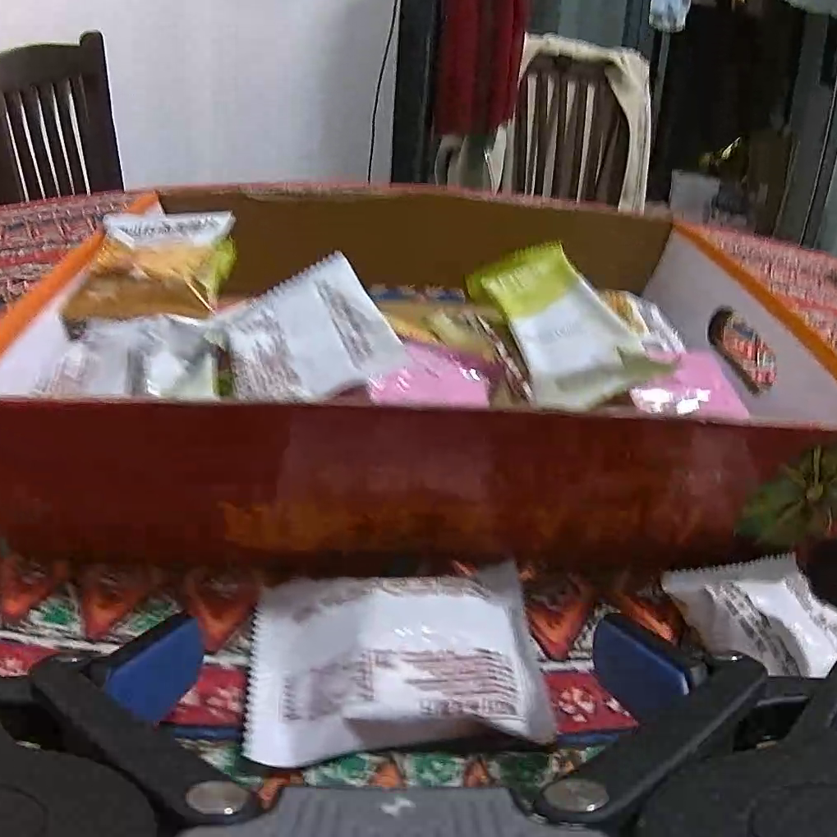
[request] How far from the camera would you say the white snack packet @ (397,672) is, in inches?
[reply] roughly 5.6 inches
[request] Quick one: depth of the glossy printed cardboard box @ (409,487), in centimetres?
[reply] roughly 17.2 centimetres
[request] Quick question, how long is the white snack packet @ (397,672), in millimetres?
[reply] roughly 81 millimetres
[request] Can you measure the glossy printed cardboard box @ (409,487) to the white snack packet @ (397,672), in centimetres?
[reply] roughly 5.3 centimetres
